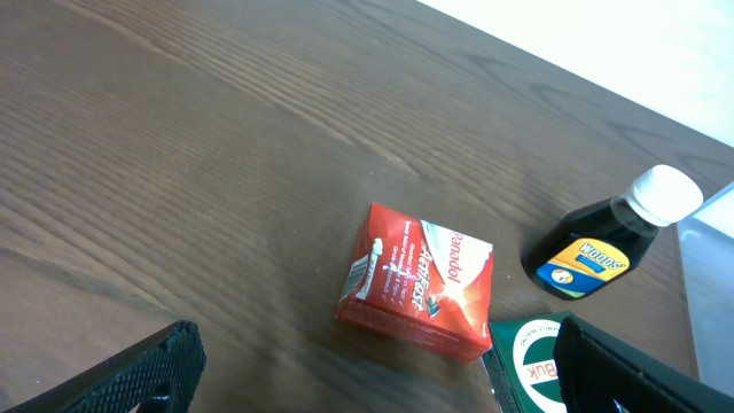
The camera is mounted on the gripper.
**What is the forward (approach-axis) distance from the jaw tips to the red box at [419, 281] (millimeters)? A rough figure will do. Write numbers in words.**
one hundred one millimetres

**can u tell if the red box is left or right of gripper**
right

